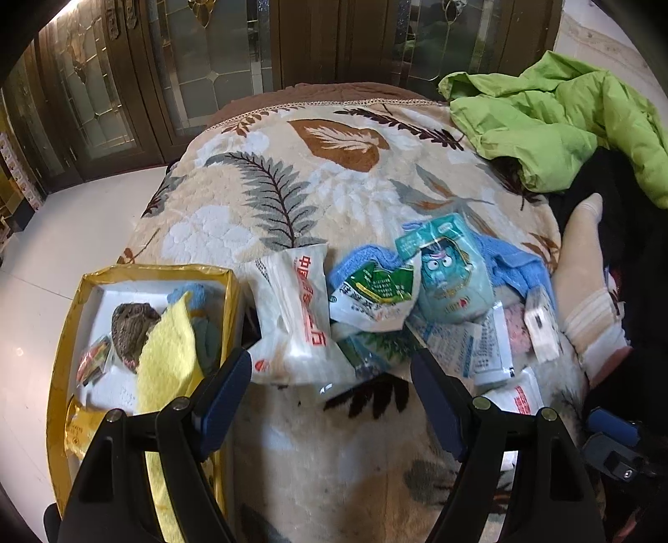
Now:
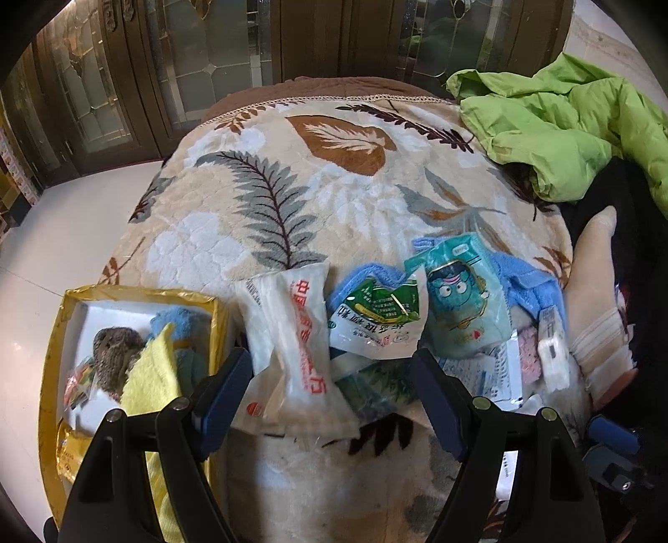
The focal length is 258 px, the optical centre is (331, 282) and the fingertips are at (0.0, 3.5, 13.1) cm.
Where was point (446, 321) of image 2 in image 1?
[435, 292]
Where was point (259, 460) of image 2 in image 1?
[264, 423]
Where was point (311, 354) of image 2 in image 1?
[312, 314]
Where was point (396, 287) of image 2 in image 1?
[393, 269]
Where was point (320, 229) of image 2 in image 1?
[320, 218]
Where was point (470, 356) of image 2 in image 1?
[458, 322]
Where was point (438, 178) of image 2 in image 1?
[428, 173]
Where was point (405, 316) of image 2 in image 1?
[399, 297]
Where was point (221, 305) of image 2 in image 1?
[234, 277]
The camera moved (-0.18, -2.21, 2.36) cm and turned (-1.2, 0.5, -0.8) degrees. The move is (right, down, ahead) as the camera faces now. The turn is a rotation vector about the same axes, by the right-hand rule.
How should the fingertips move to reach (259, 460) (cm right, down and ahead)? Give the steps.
In image 1: (264, 423)
Lens distortion: too large to triangulate
Estimated depth ≈ 13.6 cm
Right of the camera ≈ -4.8 cm
Down from the camera ≈ 11.8 cm
Offset = (right, down, depth) - fingertips = (-4.8, 11.8, 13.6) - (0.0, 3.5, 13.1) = (-4.8, 8.3, 0.5) cm
Between the fingers? no
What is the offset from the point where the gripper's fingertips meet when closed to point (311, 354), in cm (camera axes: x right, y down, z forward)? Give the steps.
In image 1: (312, 314)
Lens distortion: small
Without the rotation = (312, 314) rotated by (1.2, -0.5, 0.8) degrees = (309, 308)
Parallax in y = 308 - 354 = -46 px
Pixels from centre = 308 - 282 = 26 px
Depth = (focal length * move down - pixels from centre * move ahead) / parallax = (258 * (-2.21) - 26 * 2.36) / (-46) = (-570.18 - 61.36) / (-46) = -631.54 / (-46) = 13.7 cm
Right of the camera = (x - centre x) * depth / focal length = (311 - 331) * 13.7 / 258 = -1.1 cm
Down from the camera = (y - centre y) * depth / focal length = (354 - 282) * 13.7 / 258 = 3.8 cm
Offset = (right, down, depth) - fingertips = (-1.1, 3.8, 13.7) - (0.0, 3.5, 13.1) = (-1.1, 0.3, 0.6) cm
Between the fingers? maybe
